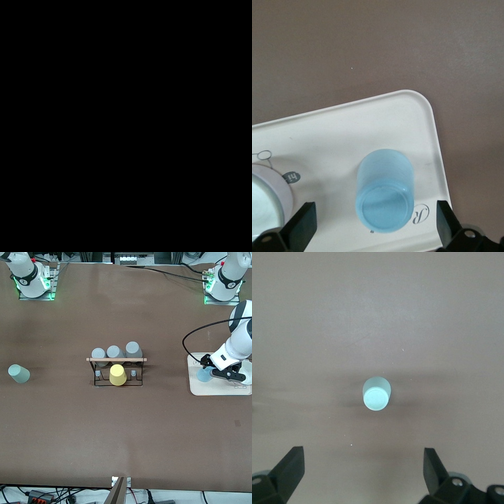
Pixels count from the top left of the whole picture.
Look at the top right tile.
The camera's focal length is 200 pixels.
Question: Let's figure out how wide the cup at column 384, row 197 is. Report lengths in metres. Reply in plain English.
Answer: Around 0.056 meters across.

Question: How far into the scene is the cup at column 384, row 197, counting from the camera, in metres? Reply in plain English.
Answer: Roughly 0.189 meters.

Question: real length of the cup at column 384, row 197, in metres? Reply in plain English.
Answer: Probably 0.098 meters.

